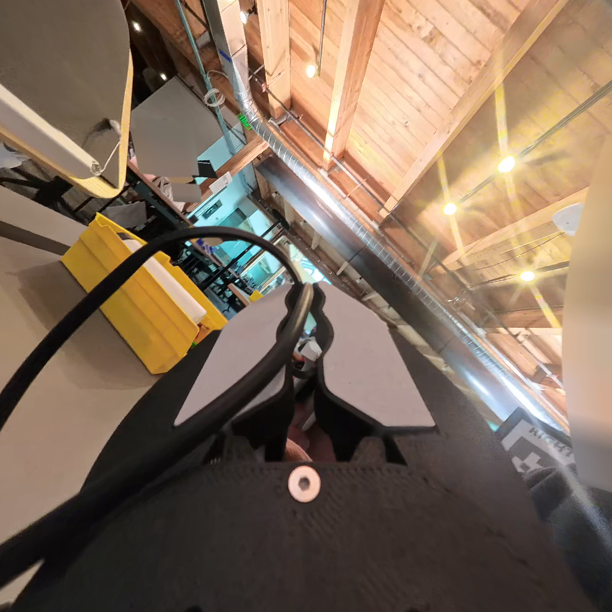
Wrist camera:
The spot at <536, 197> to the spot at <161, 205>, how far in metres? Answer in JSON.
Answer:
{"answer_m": 3.65}
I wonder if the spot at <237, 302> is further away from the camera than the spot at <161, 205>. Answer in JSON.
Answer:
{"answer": false}
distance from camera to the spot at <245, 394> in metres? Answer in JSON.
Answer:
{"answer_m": 0.06}
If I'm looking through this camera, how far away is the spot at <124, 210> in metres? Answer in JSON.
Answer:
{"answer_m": 3.14}
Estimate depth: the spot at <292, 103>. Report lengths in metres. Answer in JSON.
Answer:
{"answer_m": 4.33}
